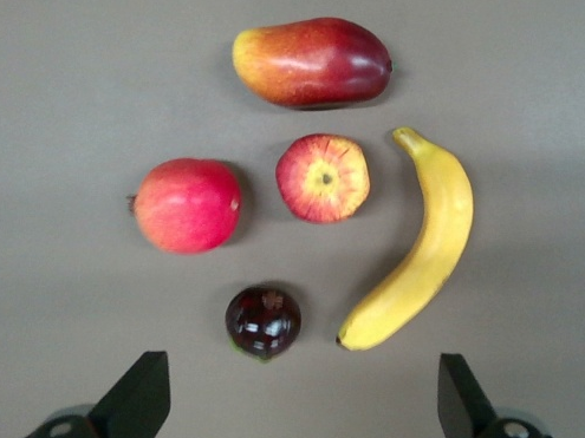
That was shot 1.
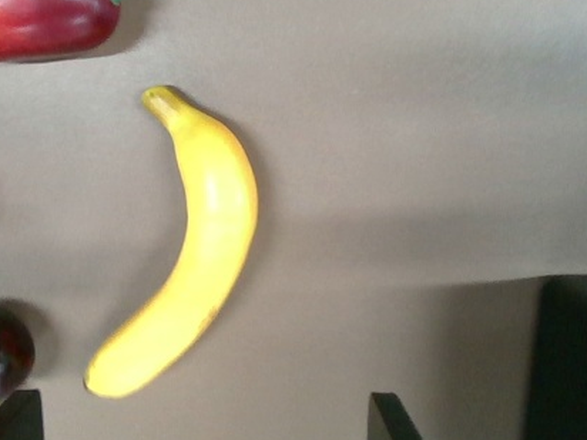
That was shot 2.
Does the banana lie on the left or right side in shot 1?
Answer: Right.
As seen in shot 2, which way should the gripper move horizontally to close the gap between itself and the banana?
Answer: Left.
